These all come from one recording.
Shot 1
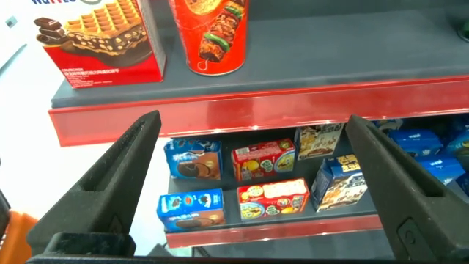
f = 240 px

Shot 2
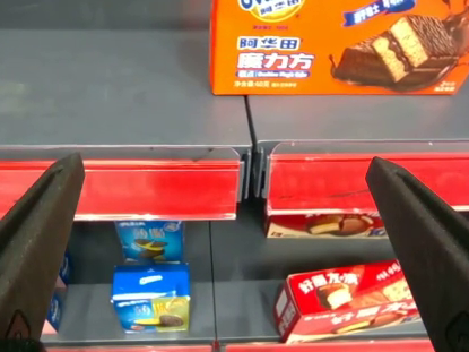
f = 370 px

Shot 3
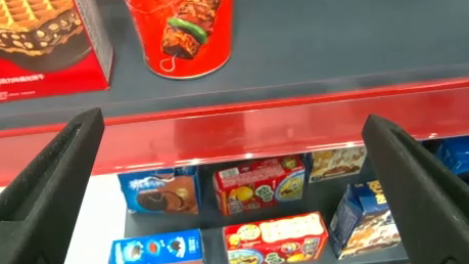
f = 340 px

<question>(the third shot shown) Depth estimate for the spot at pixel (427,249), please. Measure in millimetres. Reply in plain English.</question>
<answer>Maybe 92 mm.</answer>
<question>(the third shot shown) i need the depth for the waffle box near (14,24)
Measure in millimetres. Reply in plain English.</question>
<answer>Estimated at 191 mm.</answer>
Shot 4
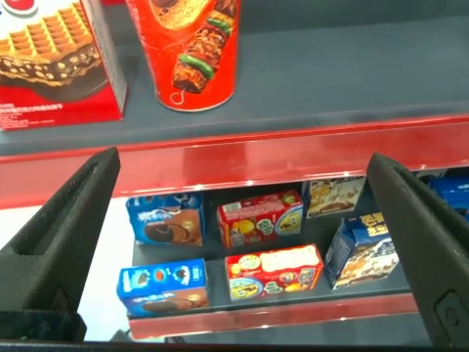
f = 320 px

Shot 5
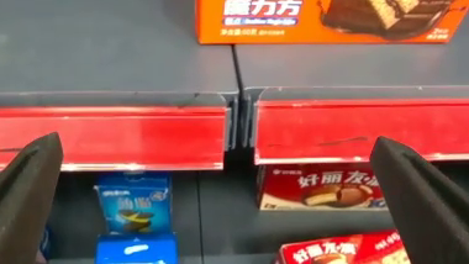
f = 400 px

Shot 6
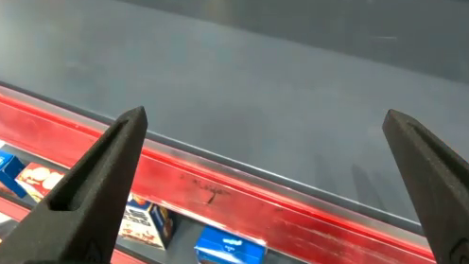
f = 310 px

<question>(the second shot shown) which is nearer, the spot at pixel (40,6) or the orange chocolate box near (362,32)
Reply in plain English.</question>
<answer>Should be the orange chocolate box near (362,32).</answer>
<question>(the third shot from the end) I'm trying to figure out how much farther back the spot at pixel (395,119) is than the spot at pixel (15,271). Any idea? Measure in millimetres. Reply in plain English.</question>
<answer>Just about 155 mm.</answer>
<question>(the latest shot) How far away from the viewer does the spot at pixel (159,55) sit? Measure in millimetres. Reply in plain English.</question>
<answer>The depth is 267 mm.</answer>
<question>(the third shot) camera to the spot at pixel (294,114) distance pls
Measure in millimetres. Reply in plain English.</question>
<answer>Looks like 221 mm.</answer>
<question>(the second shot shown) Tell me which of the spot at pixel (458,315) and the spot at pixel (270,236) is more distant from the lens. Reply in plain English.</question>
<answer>The spot at pixel (270,236), by depth.</answer>
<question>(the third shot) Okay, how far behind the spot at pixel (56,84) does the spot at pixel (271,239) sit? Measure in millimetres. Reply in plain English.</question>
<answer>Around 236 mm, I think.</answer>
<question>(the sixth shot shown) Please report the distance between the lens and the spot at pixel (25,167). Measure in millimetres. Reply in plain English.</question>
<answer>About 567 mm.</answer>
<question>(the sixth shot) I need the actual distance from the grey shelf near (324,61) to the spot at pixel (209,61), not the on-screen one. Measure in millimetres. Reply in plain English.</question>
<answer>They're about 101 mm apart.</answer>
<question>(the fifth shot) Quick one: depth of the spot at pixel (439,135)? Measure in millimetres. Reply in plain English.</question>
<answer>It's 264 mm away.</answer>
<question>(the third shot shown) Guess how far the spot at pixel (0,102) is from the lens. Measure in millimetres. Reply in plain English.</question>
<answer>Approximately 227 mm.</answer>
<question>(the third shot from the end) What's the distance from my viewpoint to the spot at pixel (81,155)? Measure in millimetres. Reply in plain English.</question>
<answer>Roughly 228 mm.</answer>
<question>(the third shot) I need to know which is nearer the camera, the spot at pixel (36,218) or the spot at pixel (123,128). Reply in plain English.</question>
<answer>It's the spot at pixel (36,218).</answer>
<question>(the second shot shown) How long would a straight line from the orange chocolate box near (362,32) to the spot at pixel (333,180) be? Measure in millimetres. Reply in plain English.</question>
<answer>They're about 92 mm apart.</answer>
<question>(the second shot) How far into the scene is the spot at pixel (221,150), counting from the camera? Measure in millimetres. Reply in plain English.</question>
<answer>That's 226 mm.</answer>
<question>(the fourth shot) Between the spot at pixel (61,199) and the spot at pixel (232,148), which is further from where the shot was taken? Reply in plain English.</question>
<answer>The spot at pixel (232,148) is further away.</answer>
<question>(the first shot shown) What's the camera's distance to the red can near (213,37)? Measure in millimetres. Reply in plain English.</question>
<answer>It's about 224 mm away.</answer>
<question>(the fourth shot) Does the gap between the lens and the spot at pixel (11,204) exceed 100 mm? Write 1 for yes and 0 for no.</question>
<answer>1</answer>
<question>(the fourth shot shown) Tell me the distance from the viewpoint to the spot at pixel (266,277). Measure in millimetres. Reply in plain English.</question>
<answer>It's roughly 466 mm from the lens.</answer>
